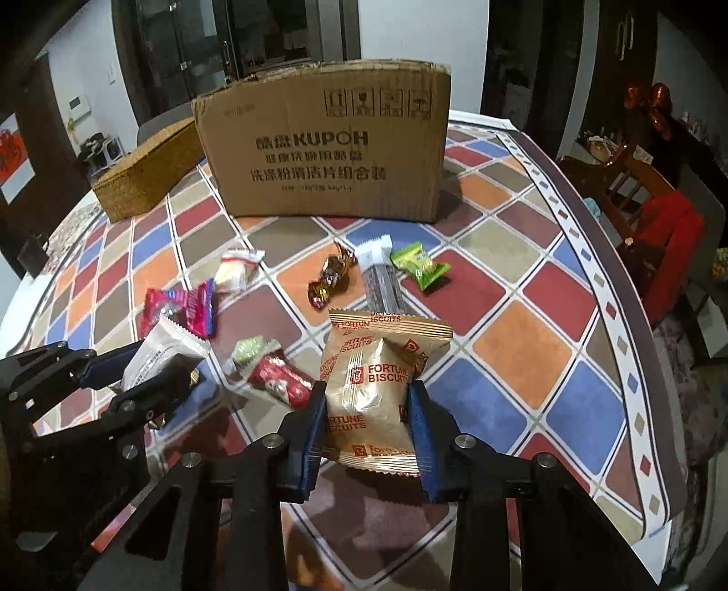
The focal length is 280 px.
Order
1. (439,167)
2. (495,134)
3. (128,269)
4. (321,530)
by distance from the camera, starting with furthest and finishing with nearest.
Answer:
(495,134)
(128,269)
(439,167)
(321,530)

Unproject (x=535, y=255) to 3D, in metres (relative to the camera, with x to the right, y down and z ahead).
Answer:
(0.166, -0.057, 0.239)

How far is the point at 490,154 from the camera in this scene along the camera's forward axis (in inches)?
14.79

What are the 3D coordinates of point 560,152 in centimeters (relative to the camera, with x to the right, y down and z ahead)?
(179.9, -150.9, 184.3)

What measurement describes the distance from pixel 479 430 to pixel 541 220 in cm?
25.7

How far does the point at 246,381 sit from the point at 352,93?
224 mm

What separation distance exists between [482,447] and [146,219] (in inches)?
19.92

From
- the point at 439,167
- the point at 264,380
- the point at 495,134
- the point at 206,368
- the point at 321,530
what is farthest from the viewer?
the point at 495,134

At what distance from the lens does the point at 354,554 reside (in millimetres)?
113

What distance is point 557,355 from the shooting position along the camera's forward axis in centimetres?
17.8

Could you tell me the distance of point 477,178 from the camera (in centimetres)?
32.2

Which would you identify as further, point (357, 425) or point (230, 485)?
point (357, 425)

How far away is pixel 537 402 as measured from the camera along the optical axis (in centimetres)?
16.1

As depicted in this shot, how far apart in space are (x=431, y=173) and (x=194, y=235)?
0.27m

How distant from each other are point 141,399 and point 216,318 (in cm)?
12.1

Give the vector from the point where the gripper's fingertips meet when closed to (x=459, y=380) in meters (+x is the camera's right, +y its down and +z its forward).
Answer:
(0.059, 0.008, 0.046)

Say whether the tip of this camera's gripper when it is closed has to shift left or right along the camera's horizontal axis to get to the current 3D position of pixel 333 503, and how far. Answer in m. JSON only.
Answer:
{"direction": "left", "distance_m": 0.021}

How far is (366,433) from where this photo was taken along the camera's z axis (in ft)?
0.33

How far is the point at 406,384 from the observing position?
110 millimetres

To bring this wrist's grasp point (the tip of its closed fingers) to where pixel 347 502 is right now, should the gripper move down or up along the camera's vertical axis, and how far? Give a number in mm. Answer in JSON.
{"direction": "down", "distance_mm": 71}

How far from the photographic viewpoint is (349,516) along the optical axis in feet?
0.42

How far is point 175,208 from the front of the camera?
1.087 ft

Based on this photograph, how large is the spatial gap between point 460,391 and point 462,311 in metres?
0.06

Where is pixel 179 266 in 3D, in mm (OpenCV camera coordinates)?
(-206, -51, 253)

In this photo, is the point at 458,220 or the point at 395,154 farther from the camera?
the point at 458,220

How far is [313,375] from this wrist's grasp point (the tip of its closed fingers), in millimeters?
65

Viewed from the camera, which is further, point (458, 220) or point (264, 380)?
point (458, 220)
